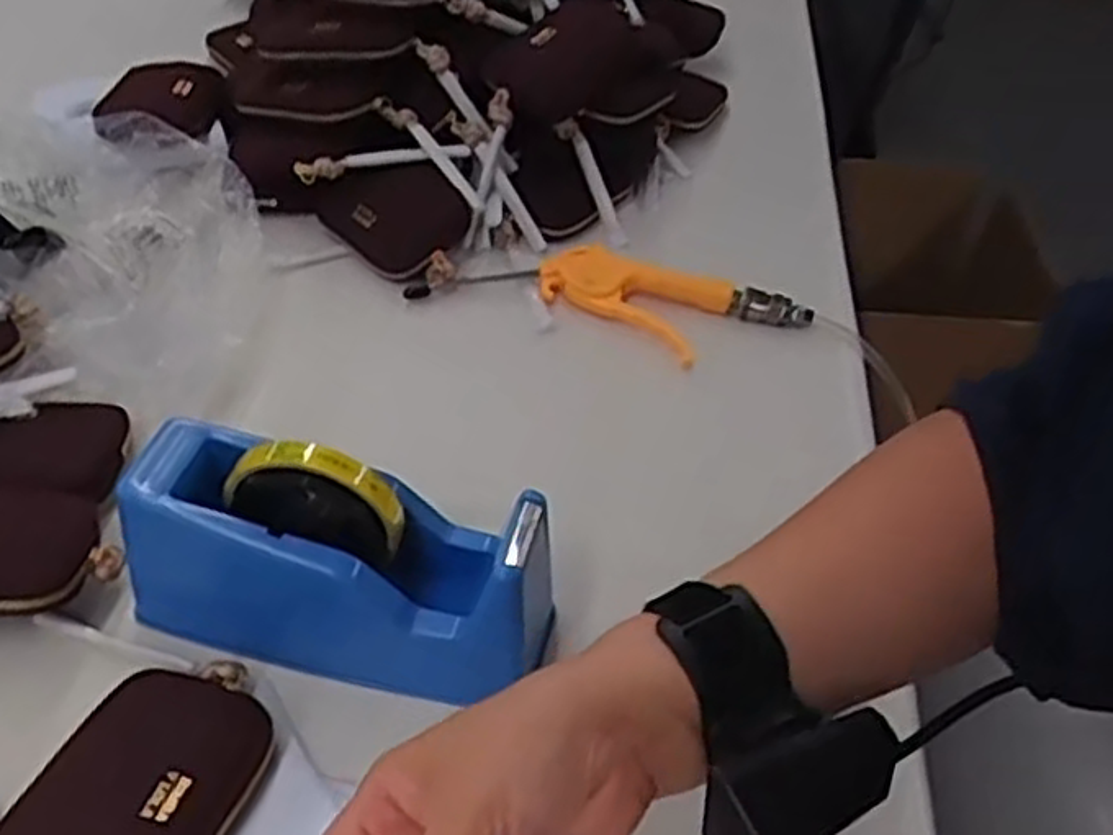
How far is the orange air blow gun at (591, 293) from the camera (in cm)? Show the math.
Endpoints: (407, 288), (813, 319)
Real size ≈ 29.2 cm
Apparent size = √((813 − 407)² + (319 − 288)²) = 407 px
Focal length ≈ 1030 px
Distance = focal length × real size / apparent size = 1030 × 29.2 / 407 = 73.9 cm
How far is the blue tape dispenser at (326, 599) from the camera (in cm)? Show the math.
Endpoints: (121, 520), (554, 610)
Real size ≈ 21.2 cm
Apparent size = √((554 − 121)² + (610 − 520)²) = 442 px
Distance = focal length × real size / apparent size = 1030 × 21.2 / 442 = 49.4 cm
